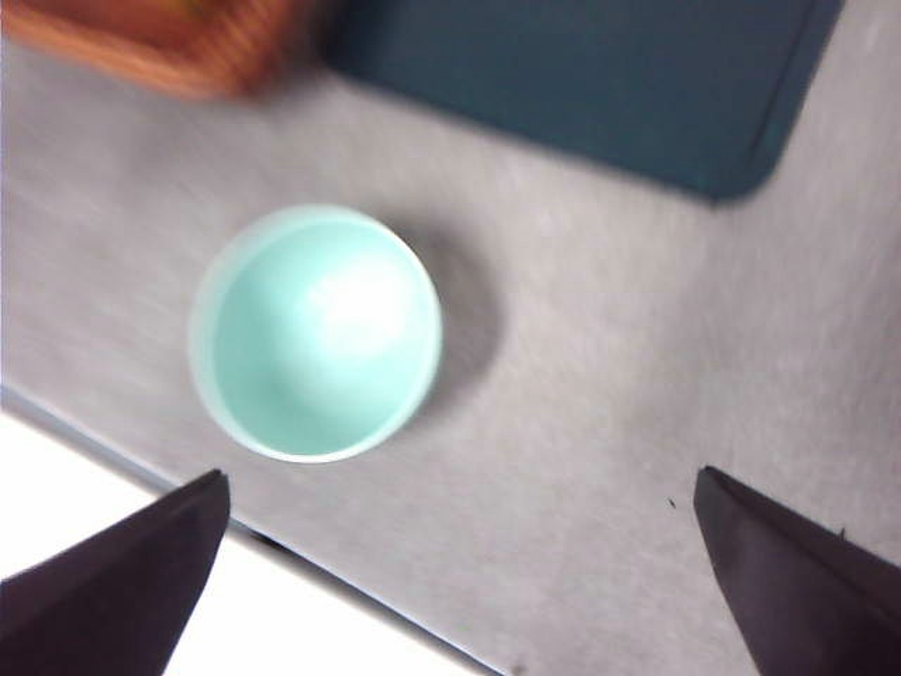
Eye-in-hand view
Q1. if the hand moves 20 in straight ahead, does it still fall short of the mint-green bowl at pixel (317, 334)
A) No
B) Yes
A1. A)

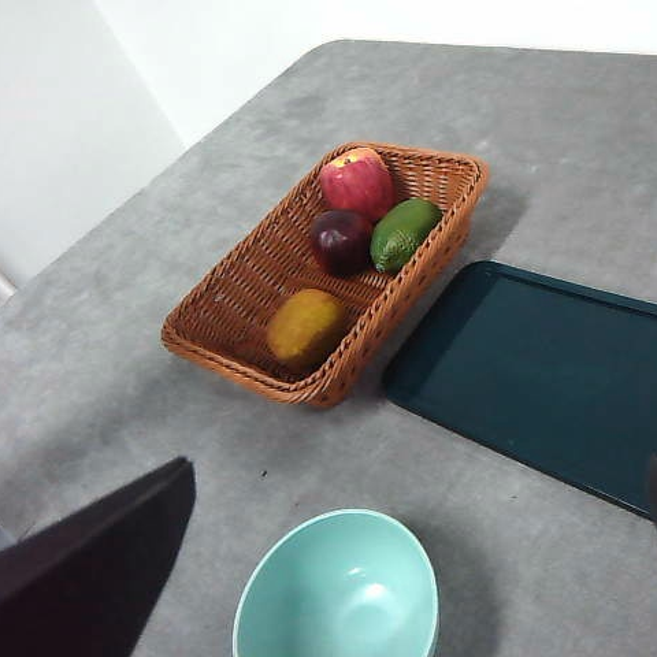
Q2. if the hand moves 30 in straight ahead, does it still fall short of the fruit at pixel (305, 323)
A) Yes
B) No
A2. B)

